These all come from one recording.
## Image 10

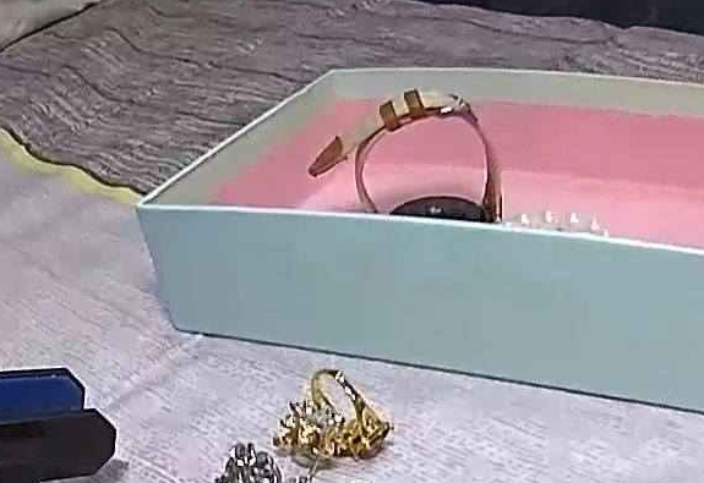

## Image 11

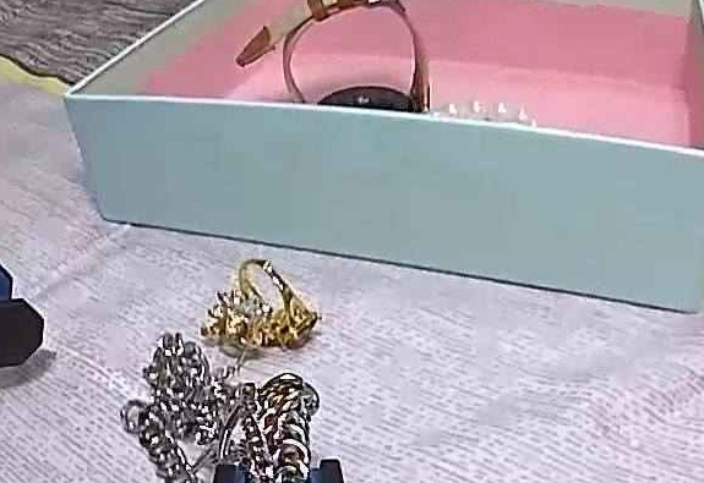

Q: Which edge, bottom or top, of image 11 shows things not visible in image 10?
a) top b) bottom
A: b
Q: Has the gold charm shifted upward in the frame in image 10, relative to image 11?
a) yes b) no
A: b
